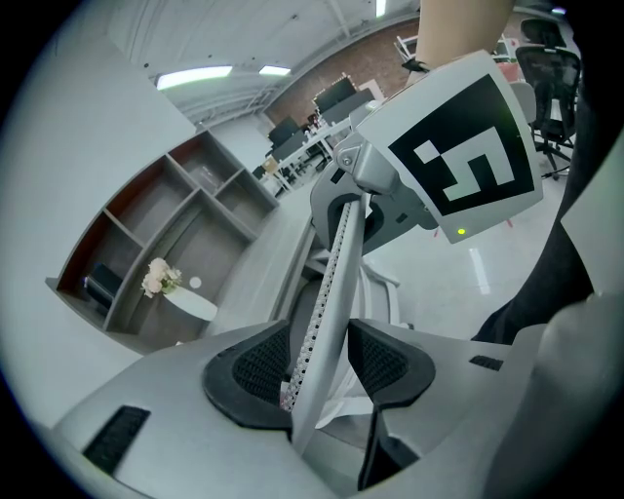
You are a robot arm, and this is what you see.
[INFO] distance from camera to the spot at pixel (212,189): 0.577 metres
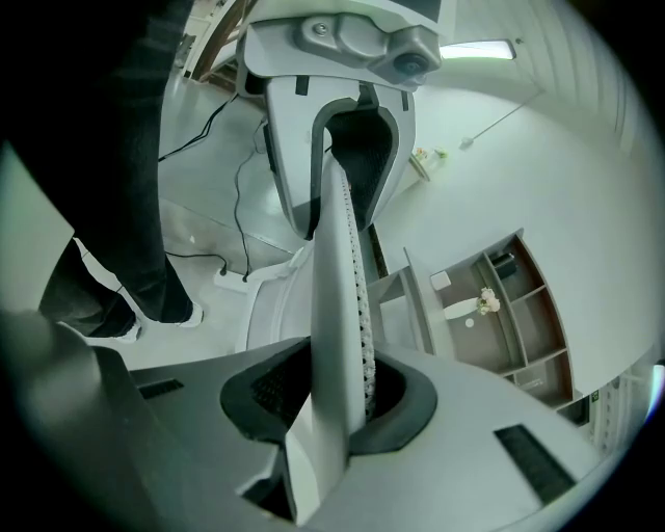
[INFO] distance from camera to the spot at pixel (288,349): 0.084 metres
